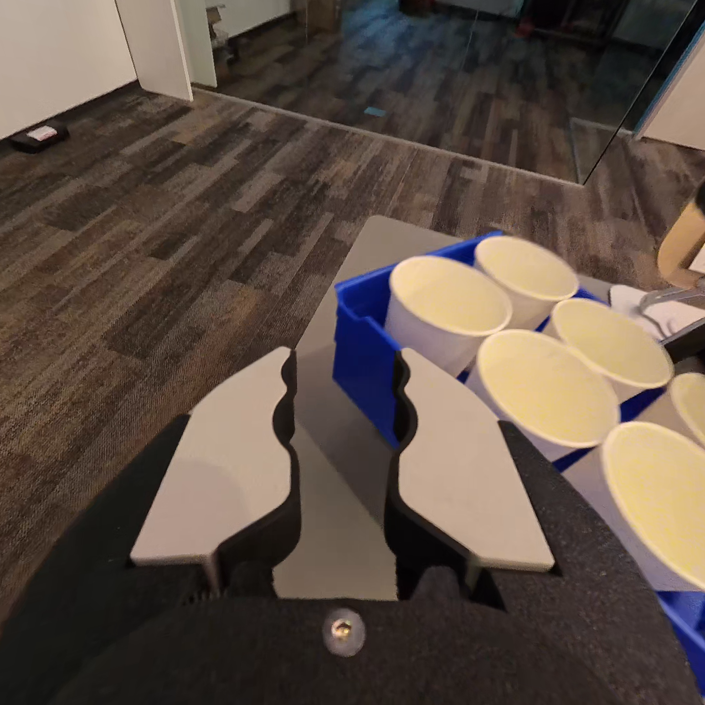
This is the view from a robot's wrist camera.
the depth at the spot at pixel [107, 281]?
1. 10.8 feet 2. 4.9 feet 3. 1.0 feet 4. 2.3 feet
2
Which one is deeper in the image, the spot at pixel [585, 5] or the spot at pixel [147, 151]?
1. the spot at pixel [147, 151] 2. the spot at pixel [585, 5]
2
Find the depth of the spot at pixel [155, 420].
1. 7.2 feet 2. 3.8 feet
2
